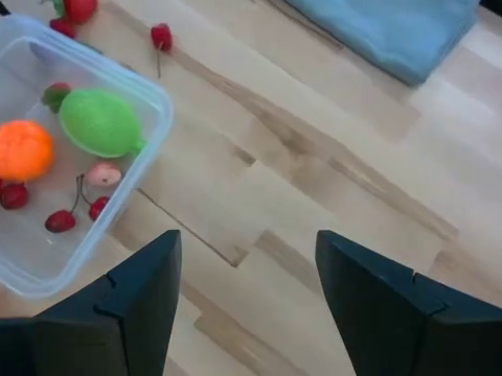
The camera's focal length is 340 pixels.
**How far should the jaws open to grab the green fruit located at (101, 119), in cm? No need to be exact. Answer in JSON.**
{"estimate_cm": 6}

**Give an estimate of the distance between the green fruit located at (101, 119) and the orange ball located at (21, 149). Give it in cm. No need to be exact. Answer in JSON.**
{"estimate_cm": 7}

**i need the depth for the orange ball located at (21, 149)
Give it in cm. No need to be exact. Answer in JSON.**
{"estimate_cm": 27}

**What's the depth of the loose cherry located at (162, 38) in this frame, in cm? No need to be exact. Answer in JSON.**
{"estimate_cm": 32}

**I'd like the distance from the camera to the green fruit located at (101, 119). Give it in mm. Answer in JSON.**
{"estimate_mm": 264}

